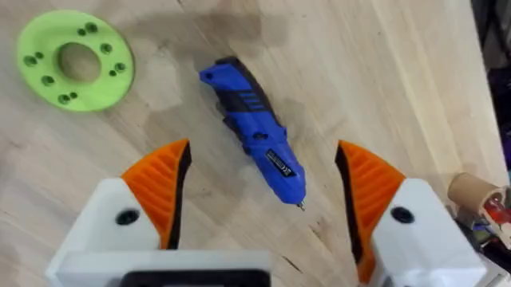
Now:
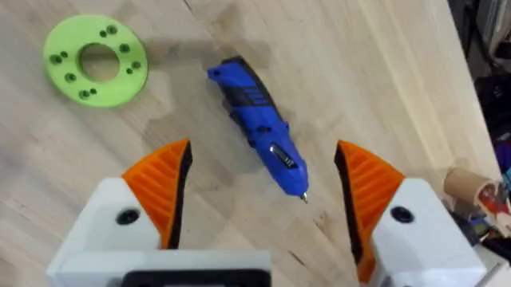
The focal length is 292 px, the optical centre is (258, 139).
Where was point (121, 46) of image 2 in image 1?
[102, 46]
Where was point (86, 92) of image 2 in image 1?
[66, 96]
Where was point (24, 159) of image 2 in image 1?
[1, 165]
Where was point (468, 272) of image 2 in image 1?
on the gripper
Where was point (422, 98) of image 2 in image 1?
[432, 101]
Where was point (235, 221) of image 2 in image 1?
[228, 227]
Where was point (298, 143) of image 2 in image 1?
[296, 149]
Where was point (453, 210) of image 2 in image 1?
[456, 216]
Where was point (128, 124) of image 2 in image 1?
[114, 128]
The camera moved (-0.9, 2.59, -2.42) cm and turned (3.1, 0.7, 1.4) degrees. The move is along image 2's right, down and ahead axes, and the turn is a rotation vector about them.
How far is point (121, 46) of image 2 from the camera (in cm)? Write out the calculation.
Match in image 1: (102, 46)
Lens distortion: small
With the camera's turn undone = (102, 46) rotated by (-3.1, -0.7, -1.4) degrees = (98, 66)
Parallax in x = 98 - 121 = -23 px
Pixels from centre = 98 - 258 = -160 px
Depth = (focal length × move right - pixels from centre × move ahead) / parallax = (292 × (-0.9) - (-160) × (-2.42)) / (-23) = (-262.8 - 387.2) / (-23) = -650 / (-23) = 28.3 cm
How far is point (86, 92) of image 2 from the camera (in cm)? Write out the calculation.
Match in image 1: (66, 96)
Lens distortion: small
With the camera's turn undone = (66, 96) rotated by (-3.1, -0.7, -1.4) degrees = (61, 116)
Parallax in x = 61 - 86 = -25 px
Pixels from centre = 61 - 258 = -197 px
Depth = (focal length × move right - pixels from centre × move ahead) / parallax = (292 × (-0.9) - (-197) × (-2.42)) / (-25) = (-262.8 - 476.74) / (-25) = -739.54 / (-25) = 29.6 cm
